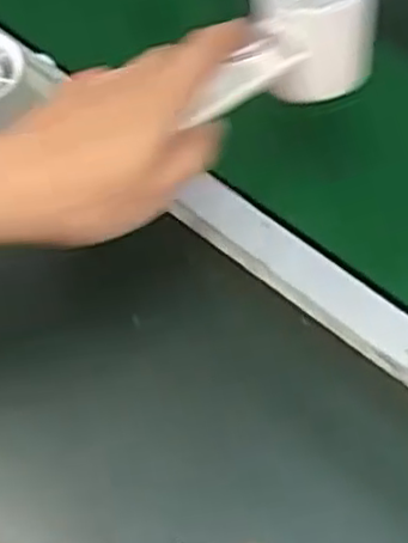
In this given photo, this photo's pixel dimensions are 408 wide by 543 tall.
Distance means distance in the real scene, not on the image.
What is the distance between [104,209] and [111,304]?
11.1cm

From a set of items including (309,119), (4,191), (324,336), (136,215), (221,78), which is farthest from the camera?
(309,119)

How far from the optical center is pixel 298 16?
41.2cm

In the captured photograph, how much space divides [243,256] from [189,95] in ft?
0.341

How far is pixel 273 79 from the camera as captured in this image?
42.1 centimetres

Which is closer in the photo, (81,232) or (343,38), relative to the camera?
(81,232)

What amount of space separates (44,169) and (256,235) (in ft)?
0.527

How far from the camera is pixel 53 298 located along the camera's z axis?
0.452m

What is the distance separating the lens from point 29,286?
0.450 meters

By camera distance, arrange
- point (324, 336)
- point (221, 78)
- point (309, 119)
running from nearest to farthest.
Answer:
point (221, 78) → point (324, 336) → point (309, 119)

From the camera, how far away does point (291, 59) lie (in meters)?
0.415

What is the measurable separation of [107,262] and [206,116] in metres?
0.109

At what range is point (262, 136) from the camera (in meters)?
0.590

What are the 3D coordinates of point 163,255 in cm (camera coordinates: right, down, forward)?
(-2.3, -0.9, 44.8)

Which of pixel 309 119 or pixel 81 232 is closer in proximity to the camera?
pixel 81 232

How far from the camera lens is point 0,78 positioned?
45.3 centimetres

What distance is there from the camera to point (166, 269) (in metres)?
0.450

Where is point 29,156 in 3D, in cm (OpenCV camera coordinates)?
(-7.2, -4.8, 32.9)

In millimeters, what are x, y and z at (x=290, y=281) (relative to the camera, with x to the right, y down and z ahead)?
(48, 6, 449)

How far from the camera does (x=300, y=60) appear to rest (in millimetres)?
415

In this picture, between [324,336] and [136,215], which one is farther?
[324,336]

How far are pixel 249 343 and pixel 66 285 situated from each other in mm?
109

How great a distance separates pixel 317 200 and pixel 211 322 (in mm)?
218
